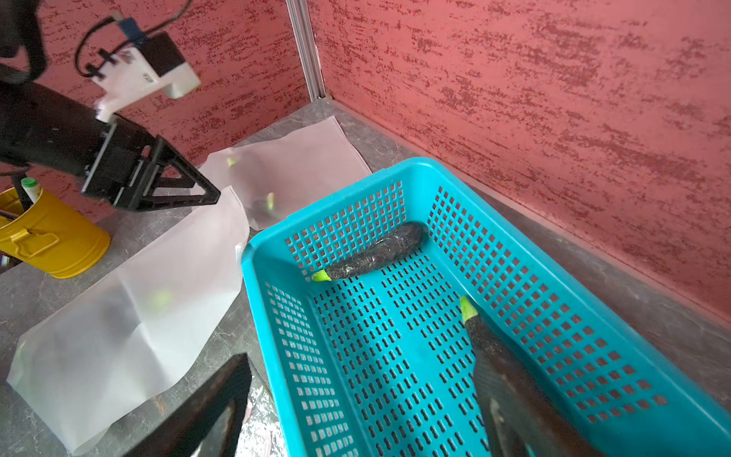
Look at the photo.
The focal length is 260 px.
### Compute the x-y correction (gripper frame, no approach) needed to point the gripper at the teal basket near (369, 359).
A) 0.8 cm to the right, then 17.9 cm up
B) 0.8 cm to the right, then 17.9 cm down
B

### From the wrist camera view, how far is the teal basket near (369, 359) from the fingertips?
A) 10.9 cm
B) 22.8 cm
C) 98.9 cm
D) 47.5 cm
B

